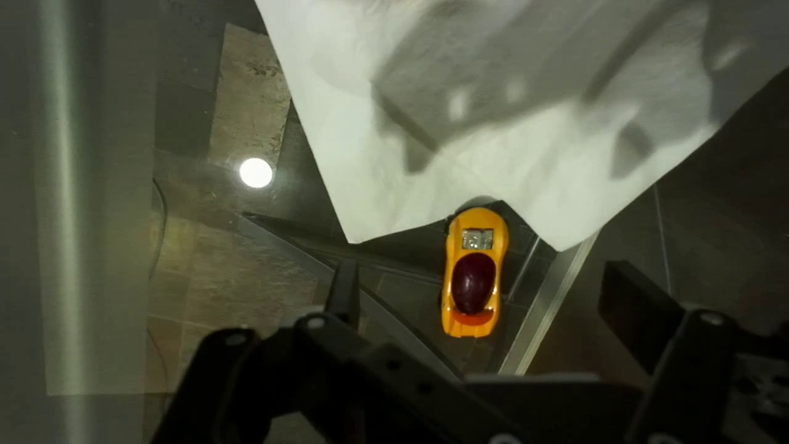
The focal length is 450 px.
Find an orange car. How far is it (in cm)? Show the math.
Pixel: (474, 271)
Endpoints: (445, 270), (500, 274)
Size in the image = sqrt((500 - 445)^2 + (274 - 270)^2) = 55 px
True size ≈ 2.7 cm
Depth = focal length * true size / size in the image = 450 * 2.7 / 55 = 22.1 cm
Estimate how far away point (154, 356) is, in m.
0.283
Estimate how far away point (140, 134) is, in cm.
21.6
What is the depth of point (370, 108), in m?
0.193
